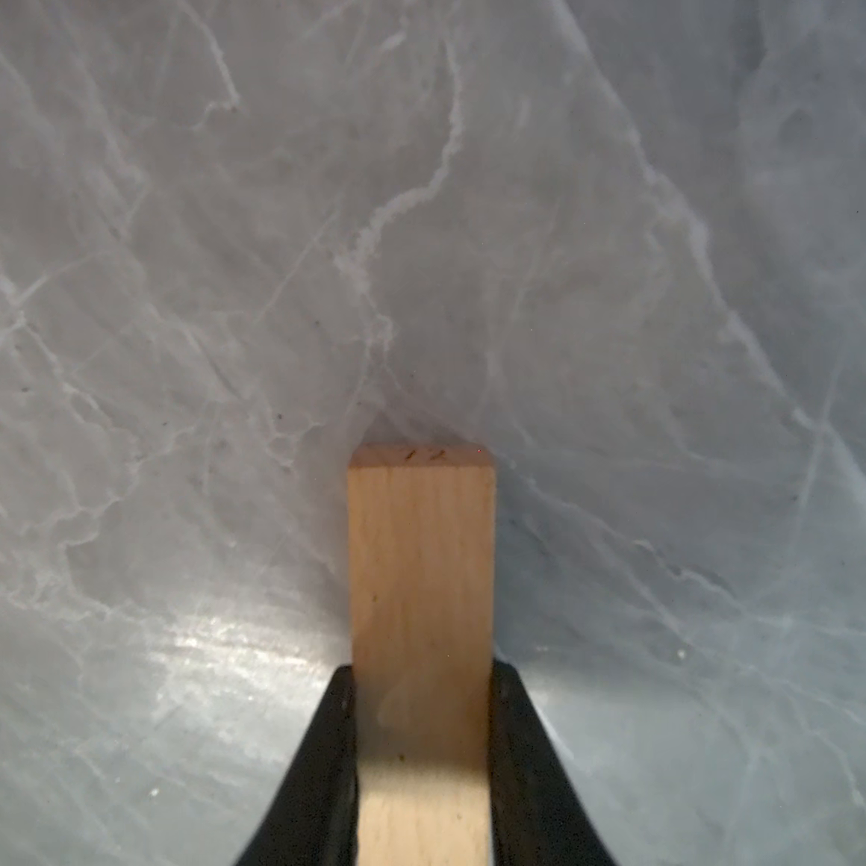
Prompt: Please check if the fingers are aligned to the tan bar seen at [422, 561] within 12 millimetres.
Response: No

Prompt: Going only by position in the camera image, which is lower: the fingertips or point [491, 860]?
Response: Point [491, 860]

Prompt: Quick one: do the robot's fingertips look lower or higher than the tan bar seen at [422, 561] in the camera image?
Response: Lower

